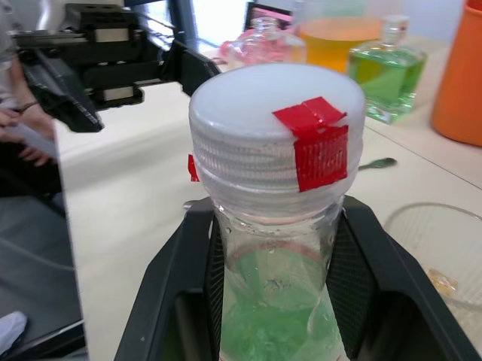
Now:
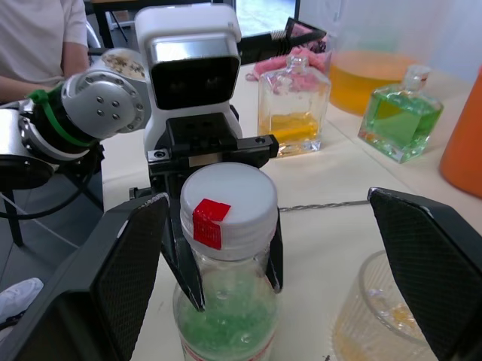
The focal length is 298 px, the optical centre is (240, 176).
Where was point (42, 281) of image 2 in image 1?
[26, 315]
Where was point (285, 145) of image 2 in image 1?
hidden
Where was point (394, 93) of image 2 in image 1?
[373, 49]
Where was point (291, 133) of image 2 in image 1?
hidden
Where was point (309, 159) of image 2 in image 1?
hidden
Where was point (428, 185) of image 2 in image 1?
[423, 142]
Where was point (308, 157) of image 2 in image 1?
hidden
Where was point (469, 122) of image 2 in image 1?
[459, 66]
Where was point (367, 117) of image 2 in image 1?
hidden
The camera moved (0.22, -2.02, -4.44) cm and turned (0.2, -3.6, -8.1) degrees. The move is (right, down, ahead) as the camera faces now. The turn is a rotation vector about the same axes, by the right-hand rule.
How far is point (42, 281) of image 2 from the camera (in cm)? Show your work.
In image 1: (26, 315)
Lens distortion: small
Corrected for the turn = (26, 315) rotated by (-0.2, 3.6, 8.1) degrees = (36, 281)
Shift in x = 36 - 42 = -6 px, too small to triangulate
Depth ≈ 110.9 cm
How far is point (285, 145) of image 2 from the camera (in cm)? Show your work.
In image 1: hidden, so can't triangulate
Depth ≈ 45.2 cm
